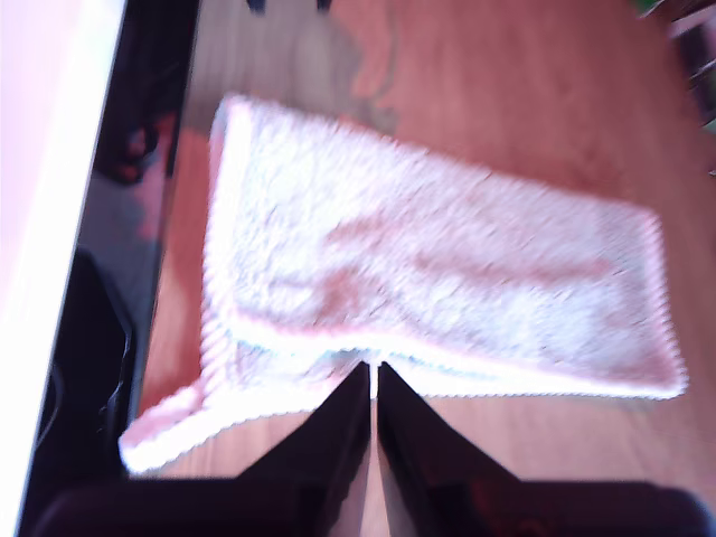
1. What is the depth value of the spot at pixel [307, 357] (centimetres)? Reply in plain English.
In camera coordinates, the spot at pixel [307, 357] has a depth of 22 centimetres.
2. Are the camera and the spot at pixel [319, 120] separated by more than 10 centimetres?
Yes.
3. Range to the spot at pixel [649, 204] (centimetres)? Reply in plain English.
In this image, the depth of the spot at pixel [649, 204] is roughly 40 centimetres.
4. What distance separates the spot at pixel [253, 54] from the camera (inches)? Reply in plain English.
Relative to the camera, the spot at pixel [253, 54] sits at a depth of 11 inches.
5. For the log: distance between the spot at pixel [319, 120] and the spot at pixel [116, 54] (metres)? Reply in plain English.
Straight-line distance, the spot at pixel [319, 120] to the spot at pixel [116, 54]: 0.10 metres.
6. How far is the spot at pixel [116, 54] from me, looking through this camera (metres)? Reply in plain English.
The spot at pixel [116, 54] has a depth from the camera of 0.24 metres.
